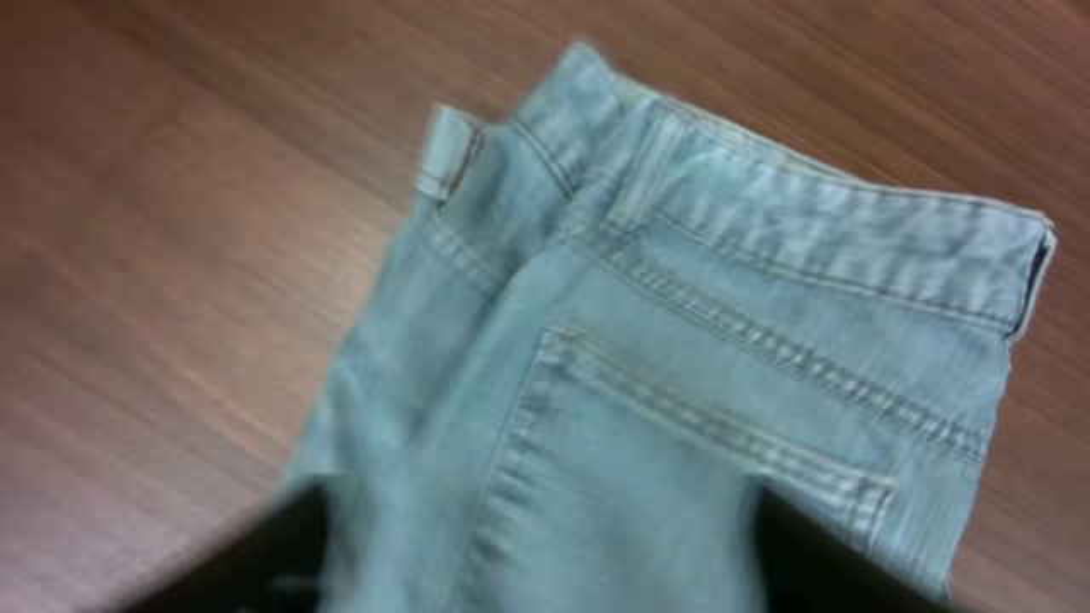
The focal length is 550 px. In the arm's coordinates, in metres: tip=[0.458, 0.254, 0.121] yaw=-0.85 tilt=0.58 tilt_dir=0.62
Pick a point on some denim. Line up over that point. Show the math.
Denim: pixel (683, 317)
Spot straight below the gripper: (521, 432)
Error right in the image ≈ 0.066 m
Error up in the image ≈ 0.046 m
Image right, in the arm's axes = (cos(yaw), sin(yaw)) = (cos(-0.85), sin(-0.85)) = (0.660, -0.751)
Image up, in the arm's axes = (-sin(yaw), cos(yaw)) = (0.751, 0.660)
Move = error right * image right + error up * image up = 0.066 * (0.660, -0.751) + 0.046 * (0.751, 0.660) = (0.078, -0.019) m
Goal = tip + move = (0.458, 0.254) + (0.078, -0.019) = (0.536, 0.235) m
Distance to move = sqrt(0.078^2 + (-0.019)^2) = 0.080 m
Lined up to begin with (within 0.02 m)? 0.080 >= 0.02, so no
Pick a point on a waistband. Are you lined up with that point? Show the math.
Waistband: pixel (937, 252)
Spot straight below the gripper: (521, 432)
Error right in the image ≈ 0.188 m
Error up in the image ≈ 0.079 m
Image right, in the arm's axes = (cos(yaw), sin(yaw)) = (cos(-0.85), sin(-0.85)) = (0.660, -0.751)
Image up, in the arm's axes = (-sin(yaw), cos(yaw)) = (0.751, 0.660)
Move = error right * image right + error up * image up = 0.188 * (0.660, -0.751) + 0.079 * (0.751, 0.660) = (0.183, -0.089) m
Goal = tip + move = (0.458, 0.254) + (0.183, -0.089) = (0.641, 0.165) m
Distance to move = sqrt(0.183^2 + (-0.089)^2) = 0.203 m
Lined up (within 0.02 m)? 0.203 >= 0.02, so no
